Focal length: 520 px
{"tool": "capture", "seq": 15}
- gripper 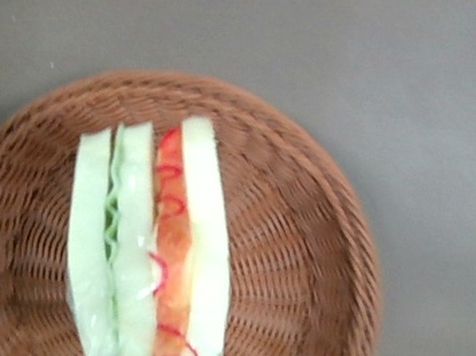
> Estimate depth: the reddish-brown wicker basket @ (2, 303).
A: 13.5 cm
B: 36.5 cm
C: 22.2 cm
B
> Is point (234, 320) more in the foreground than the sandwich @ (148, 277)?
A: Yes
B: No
B
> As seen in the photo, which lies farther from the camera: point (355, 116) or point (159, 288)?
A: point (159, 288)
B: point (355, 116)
B
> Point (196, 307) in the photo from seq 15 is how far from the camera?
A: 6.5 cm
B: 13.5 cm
B
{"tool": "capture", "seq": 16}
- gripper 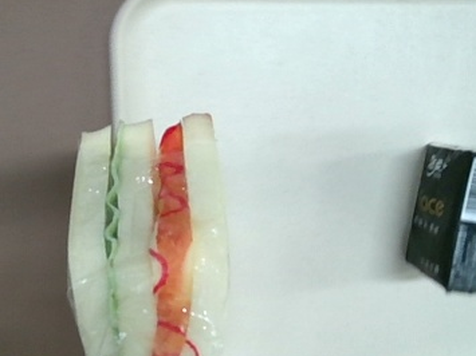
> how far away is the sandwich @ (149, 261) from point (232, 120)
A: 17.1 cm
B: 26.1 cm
A
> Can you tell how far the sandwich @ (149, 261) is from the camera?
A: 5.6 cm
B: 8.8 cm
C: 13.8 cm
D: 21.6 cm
C
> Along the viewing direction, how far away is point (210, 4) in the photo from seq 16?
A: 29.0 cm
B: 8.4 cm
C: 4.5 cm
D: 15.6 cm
A
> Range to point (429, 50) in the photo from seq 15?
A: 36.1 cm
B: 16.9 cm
A
